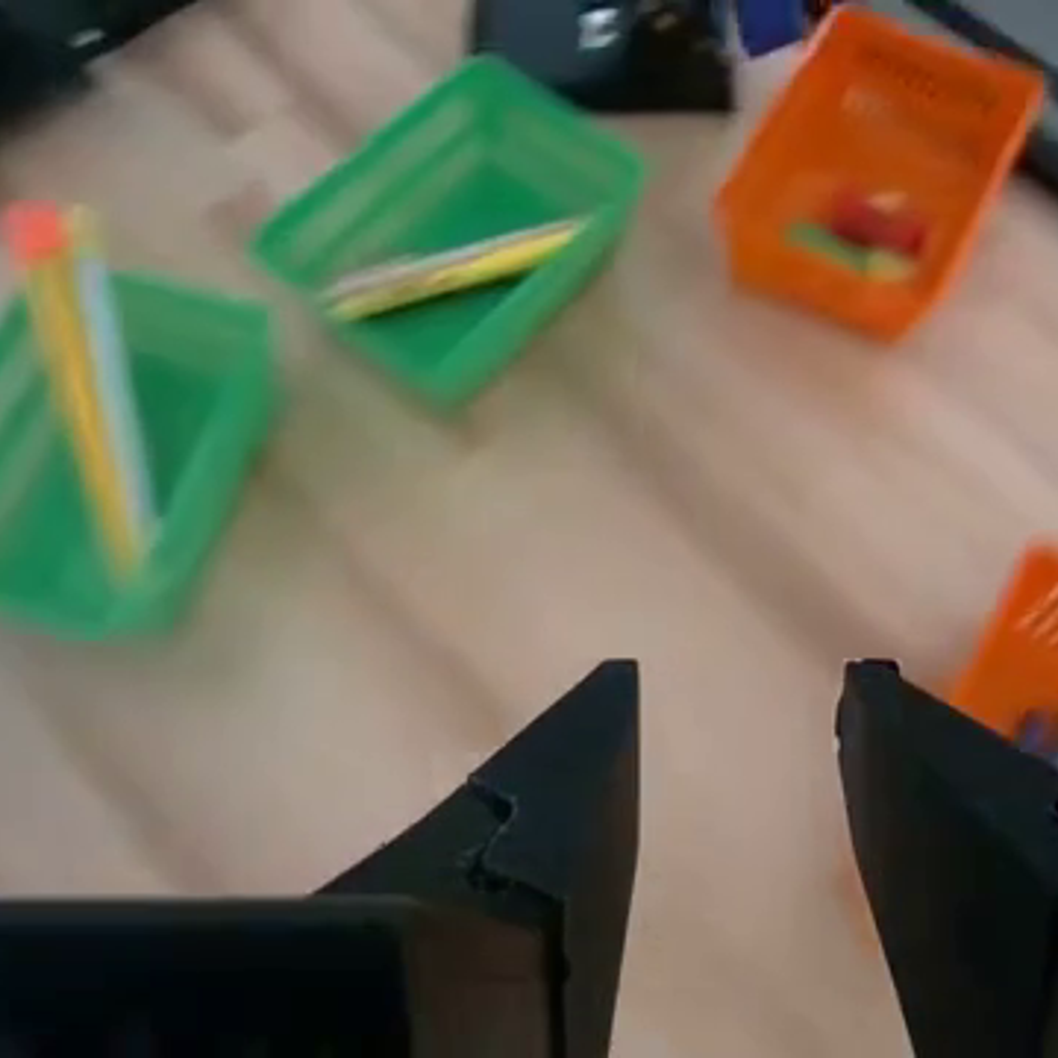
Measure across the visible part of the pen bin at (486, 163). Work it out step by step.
Real size ≈ 11.8 cm
Edges: (373, 133), (552, 312)
Size in the image = √((552 − 373)² + (312 − 133)²) = 253 px
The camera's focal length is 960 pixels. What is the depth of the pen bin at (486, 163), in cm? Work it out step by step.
Distance = focal length × real size ÷ size in the image = 960 × 11.8 ÷ 253 = 44.8 cm
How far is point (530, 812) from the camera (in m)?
0.069
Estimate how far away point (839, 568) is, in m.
0.427
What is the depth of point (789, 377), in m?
0.463
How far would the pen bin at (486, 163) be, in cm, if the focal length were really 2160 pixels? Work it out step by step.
Distance = focal length × real size ÷ size in the image = 2160 × 11.8 ÷ 253 = 100.7 cm
